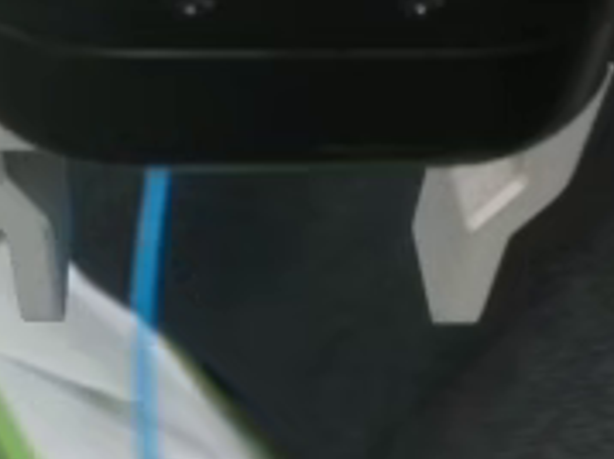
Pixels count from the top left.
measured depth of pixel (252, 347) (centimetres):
102
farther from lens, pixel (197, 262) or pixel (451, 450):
pixel (197, 262)
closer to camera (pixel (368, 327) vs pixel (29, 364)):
pixel (29, 364)
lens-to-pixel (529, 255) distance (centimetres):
83
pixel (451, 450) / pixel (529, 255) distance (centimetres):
16
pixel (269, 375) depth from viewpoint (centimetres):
101
